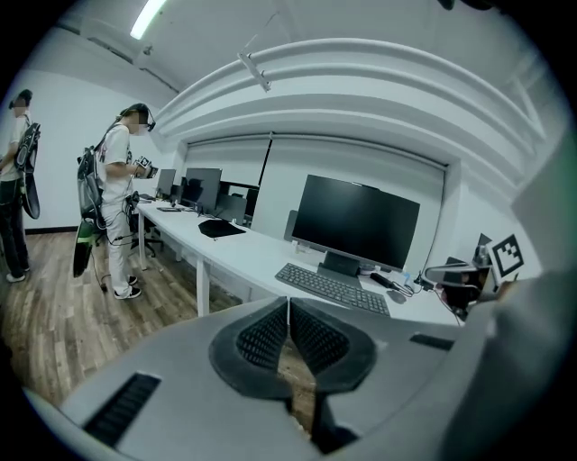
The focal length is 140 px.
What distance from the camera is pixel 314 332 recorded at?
0.252 feet

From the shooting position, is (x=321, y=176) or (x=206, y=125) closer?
(x=321, y=176)

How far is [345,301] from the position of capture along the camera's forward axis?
39.8 centimetres

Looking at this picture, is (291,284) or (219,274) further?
(219,274)

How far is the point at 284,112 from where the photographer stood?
1.066m

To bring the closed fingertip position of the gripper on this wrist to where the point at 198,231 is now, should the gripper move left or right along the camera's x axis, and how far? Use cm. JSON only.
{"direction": "left", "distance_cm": 55.7}

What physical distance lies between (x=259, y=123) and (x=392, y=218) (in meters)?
1.449

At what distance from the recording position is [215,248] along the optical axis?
600 millimetres

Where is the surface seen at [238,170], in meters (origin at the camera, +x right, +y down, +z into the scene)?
(-0.596, -0.724, 1.522)

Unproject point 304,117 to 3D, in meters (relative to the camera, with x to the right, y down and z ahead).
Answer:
(0.146, -0.993, 0.992)

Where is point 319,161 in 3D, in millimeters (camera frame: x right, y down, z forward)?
(297, -639, 1169)

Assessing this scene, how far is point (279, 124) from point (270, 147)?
0.274m

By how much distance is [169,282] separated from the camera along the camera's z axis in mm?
1151

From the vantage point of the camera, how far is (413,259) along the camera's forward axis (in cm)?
90.0

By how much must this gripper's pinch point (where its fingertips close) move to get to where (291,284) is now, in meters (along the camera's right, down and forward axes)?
(0.006, 0.136, 0.339)

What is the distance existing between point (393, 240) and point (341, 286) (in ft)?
1.008

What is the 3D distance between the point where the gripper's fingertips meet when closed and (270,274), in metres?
0.417

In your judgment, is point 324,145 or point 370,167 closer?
point 370,167

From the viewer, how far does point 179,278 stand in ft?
4.178

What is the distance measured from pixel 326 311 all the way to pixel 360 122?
1.297 meters

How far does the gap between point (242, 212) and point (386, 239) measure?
1049 millimetres

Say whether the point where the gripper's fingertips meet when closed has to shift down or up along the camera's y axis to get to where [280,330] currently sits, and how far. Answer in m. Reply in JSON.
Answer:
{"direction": "down", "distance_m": 0.026}

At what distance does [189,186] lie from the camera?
1.269m

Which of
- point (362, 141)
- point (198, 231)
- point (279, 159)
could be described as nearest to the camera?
point (198, 231)

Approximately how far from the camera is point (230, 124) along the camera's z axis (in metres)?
1.309

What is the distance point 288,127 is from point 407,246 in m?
1.368

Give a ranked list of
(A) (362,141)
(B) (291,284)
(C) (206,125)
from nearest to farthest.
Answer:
1. (B) (291,284)
2. (A) (362,141)
3. (C) (206,125)
